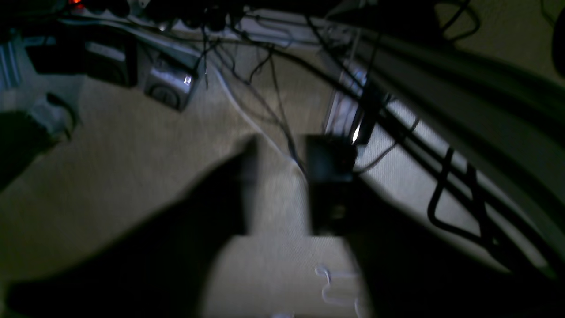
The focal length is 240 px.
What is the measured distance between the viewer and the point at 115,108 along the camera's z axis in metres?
0.315

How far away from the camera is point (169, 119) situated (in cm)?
32.5
